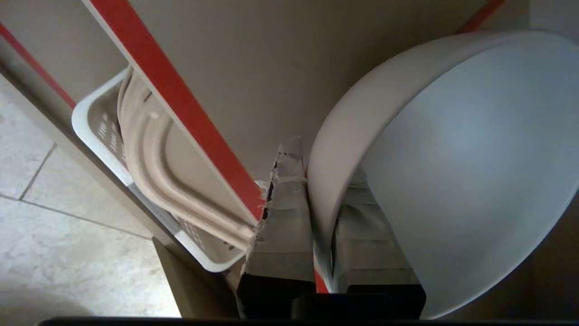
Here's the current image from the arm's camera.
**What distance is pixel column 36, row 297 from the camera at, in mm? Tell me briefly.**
The camera sees pixel column 36, row 297 at a depth of 497 mm.

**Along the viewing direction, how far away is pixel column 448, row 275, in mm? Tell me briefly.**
The distance between the lens and pixel column 448, row 275 is 173 mm.

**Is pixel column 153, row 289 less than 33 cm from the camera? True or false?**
False

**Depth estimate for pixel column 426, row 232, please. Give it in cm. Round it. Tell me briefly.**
Pixel column 426, row 232 has a depth from the camera of 18 cm.

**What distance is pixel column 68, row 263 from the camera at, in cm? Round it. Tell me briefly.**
In camera coordinates, pixel column 68, row 263 has a depth of 51 cm.

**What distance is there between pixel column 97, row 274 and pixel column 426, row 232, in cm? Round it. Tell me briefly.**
The distance separating pixel column 97, row 274 and pixel column 426, row 232 is roughly 59 cm.

